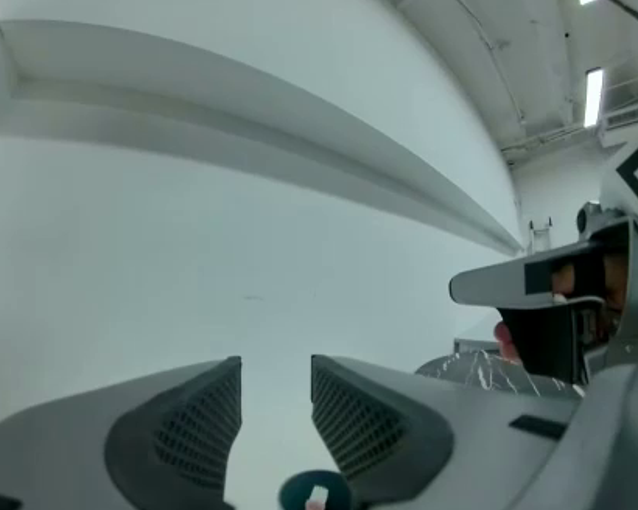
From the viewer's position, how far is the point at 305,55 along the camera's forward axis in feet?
1.494

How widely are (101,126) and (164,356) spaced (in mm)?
475

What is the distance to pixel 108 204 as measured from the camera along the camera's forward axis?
0.313 m

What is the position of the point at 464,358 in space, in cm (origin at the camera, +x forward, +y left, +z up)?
(99.0, -67.8, -47.0)

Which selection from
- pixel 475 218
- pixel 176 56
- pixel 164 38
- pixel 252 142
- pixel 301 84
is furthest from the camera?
pixel 475 218

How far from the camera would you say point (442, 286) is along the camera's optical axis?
1145 millimetres

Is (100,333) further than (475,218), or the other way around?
(475,218)

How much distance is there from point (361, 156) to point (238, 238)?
507mm

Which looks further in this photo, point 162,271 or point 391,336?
point 391,336

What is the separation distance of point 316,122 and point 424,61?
121.5cm

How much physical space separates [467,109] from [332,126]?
1.945 metres

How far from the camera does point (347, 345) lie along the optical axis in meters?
0.672

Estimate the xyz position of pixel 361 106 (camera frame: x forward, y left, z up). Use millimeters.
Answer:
(565, -126, 391)

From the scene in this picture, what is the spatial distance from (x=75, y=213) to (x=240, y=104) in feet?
1.379

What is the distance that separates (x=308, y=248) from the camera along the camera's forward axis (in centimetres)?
60.8

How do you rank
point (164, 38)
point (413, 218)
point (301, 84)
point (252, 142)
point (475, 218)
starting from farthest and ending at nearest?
1. point (475, 218)
2. point (413, 218)
3. point (252, 142)
4. point (301, 84)
5. point (164, 38)

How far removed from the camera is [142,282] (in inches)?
13.71

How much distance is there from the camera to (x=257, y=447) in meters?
0.448

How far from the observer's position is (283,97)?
0.455 m

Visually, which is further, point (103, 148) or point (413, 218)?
point (413, 218)

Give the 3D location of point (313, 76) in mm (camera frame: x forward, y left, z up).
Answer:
(461, -3, 407)

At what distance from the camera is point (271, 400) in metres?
0.498

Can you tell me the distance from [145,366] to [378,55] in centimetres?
117.2
